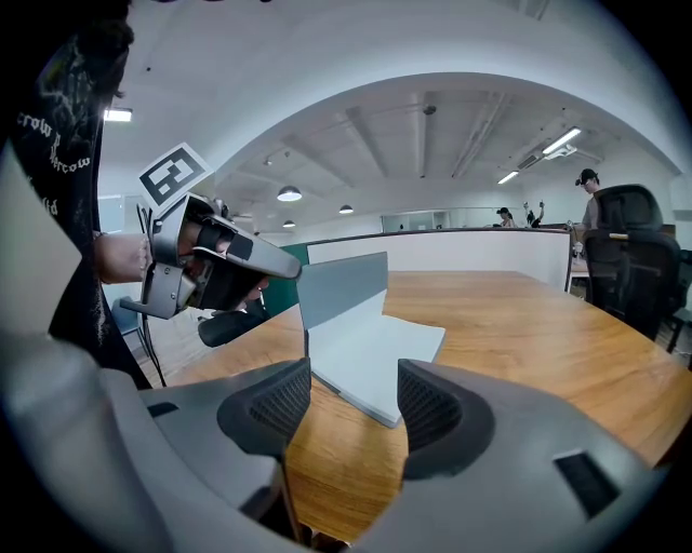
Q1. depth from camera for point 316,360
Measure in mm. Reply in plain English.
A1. In this image, the depth of point 316,360 is roughly 241mm.

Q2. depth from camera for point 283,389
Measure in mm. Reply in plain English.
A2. In this image, the depth of point 283,389 is roughly 71mm.

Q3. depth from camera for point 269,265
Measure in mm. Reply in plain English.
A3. In this image, the depth of point 269,265 is roughly 146mm.

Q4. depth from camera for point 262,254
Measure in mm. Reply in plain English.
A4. In this image, the depth of point 262,254 is roughly 140mm.

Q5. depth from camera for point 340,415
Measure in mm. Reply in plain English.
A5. In this image, the depth of point 340,415 is roughly 156mm.

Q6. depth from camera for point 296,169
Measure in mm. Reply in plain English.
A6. In this image, the depth of point 296,169 is roughly 4079mm.

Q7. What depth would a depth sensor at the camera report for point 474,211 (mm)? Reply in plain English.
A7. Measured from the camera, point 474,211 is 4616mm away.

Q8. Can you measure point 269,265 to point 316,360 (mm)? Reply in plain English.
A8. A string stretched from point 269,265 to point 316,360 would measure 172mm.

